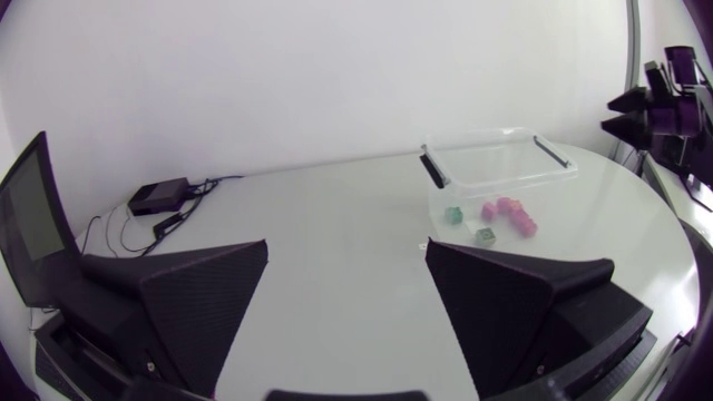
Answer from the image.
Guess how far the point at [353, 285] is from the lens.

About 41.2 centimeters

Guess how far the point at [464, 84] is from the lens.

About 67.2 centimeters

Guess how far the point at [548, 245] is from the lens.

About 39.3 centimeters

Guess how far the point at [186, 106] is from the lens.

About 64.9 centimeters

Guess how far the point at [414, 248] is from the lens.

About 46.4 centimeters

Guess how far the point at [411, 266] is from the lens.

About 42.8 centimeters

